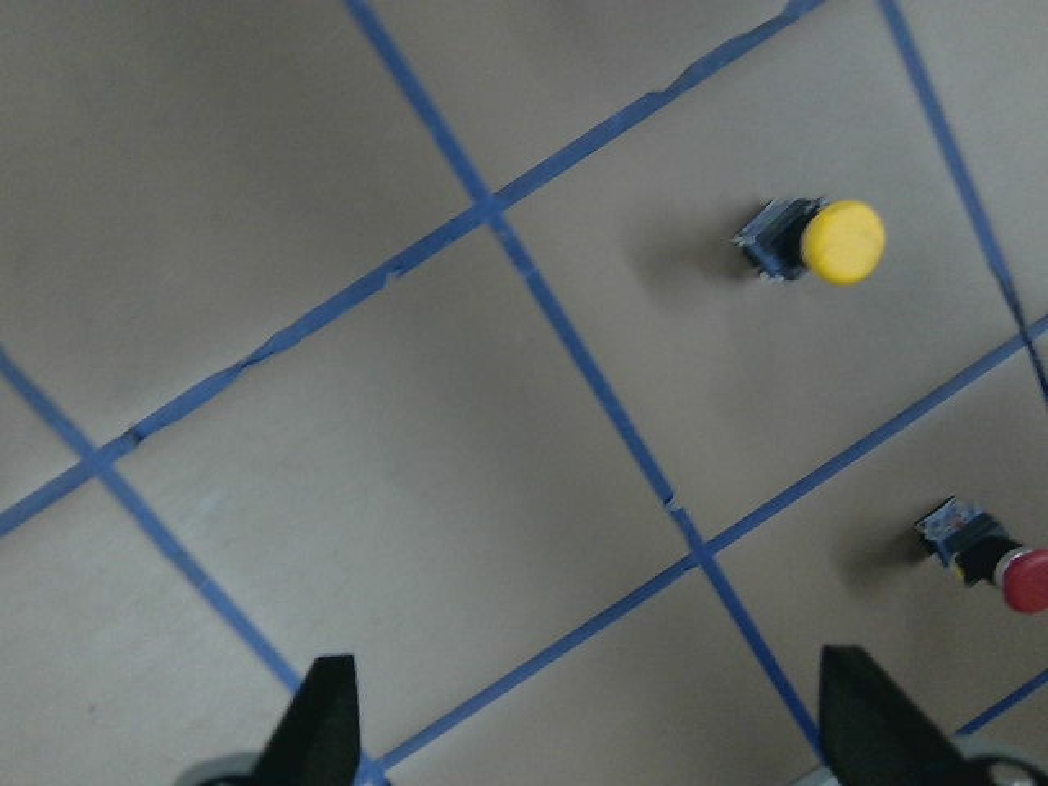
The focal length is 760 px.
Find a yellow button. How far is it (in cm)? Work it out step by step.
Position in the image: (842, 244)
Edge pixels: (815, 273), (875, 212)
Size in pixels = sqrt((875 - 815)**2 + (273 - 212)**2) = 86 px
Real size ~ 3.7 cm
Distance from the camera = focal length * real size / size in pixels = 760 * 3.7 / 86 = 32.7 cm
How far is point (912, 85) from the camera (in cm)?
41.2
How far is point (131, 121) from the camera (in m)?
0.35
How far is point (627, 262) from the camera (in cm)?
40.7
